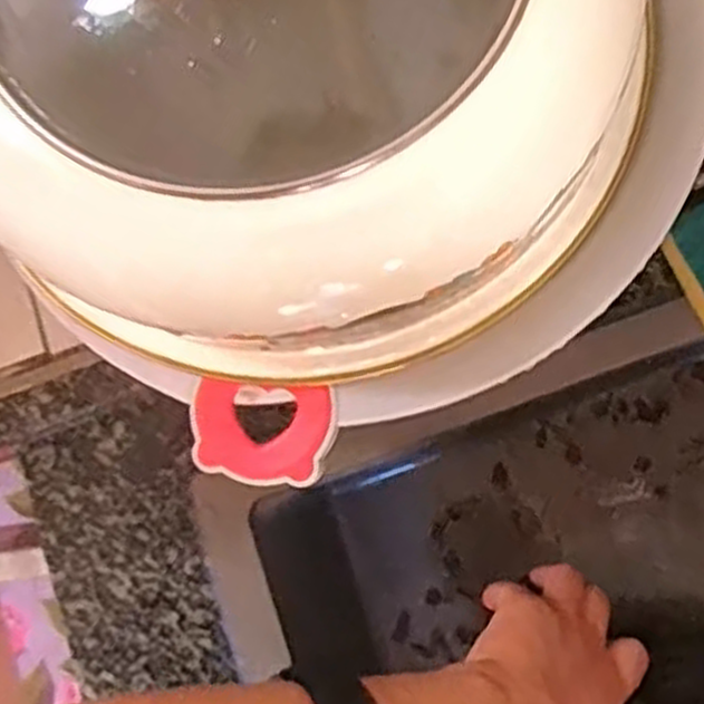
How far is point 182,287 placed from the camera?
0.778ft

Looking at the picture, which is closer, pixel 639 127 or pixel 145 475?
pixel 639 127

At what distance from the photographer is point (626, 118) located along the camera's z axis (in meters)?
0.281

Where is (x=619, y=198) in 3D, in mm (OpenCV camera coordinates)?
(89, -51, 282)

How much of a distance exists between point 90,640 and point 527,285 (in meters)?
0.312

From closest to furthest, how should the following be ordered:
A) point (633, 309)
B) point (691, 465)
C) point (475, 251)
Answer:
point (475, 251)
point (633, 309)
point (691, 465)

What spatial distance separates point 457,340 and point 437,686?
0.164 m

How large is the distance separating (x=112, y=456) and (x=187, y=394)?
19.3 centimetres

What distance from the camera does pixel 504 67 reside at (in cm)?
21.8

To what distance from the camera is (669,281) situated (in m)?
0.457

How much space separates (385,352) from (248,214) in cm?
8.0

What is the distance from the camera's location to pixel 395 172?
222mm

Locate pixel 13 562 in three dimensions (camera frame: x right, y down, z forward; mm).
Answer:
(-192, 118, 550)

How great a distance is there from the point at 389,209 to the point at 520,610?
276mm

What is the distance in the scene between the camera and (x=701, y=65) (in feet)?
0.906

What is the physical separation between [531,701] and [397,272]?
0.239m

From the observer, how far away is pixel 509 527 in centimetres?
65.4

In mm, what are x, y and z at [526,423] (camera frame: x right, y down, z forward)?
(130, 51, 655)

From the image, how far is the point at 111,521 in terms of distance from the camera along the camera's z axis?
1.567 feet

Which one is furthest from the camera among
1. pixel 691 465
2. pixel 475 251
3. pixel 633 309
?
pixel 691 465

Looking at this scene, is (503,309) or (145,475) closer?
(503,309)

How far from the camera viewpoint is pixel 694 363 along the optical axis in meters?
0.640
